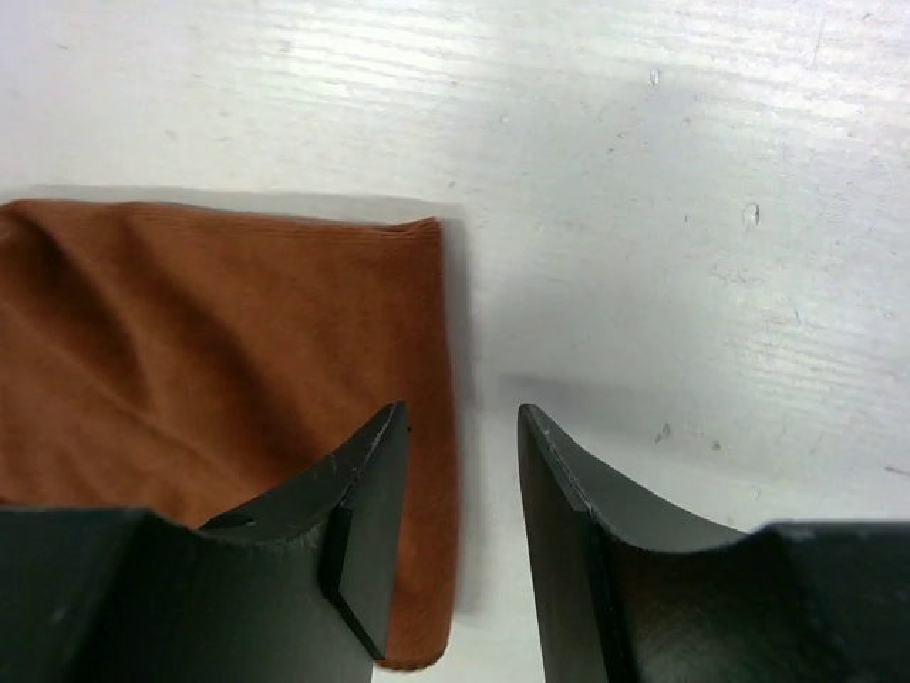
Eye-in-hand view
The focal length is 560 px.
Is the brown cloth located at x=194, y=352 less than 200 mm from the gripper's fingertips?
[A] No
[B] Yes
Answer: [B] Yes
